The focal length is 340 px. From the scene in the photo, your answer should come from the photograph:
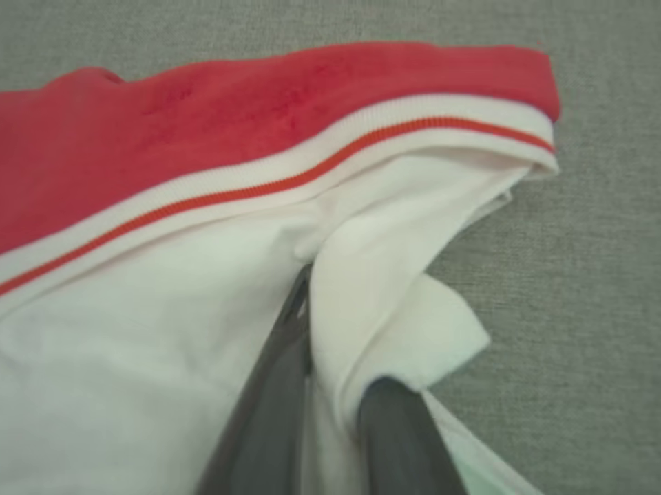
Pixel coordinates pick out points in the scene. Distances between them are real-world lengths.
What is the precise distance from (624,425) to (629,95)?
105 mm

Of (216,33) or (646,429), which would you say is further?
(216,33)

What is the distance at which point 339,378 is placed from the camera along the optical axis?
2.71 inches

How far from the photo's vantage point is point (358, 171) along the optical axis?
90 mm

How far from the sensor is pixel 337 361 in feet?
0.231

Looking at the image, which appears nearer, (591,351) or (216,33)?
(591,351)

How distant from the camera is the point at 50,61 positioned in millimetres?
129

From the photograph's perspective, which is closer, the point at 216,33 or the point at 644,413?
the point at 644,413

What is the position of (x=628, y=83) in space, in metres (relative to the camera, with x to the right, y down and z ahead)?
(0.103, -0.056, 0.116)

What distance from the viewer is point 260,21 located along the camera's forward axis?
129 millimetres

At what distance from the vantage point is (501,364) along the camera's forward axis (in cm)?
9.1

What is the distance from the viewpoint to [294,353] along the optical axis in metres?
0.071

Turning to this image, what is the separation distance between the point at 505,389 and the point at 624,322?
0.038 meters

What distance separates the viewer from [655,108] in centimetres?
11.3

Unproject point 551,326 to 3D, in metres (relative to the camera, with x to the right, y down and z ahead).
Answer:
(0.060, 0.022, 0.093)

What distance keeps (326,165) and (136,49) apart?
0.100 meters

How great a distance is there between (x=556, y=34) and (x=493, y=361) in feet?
0.393
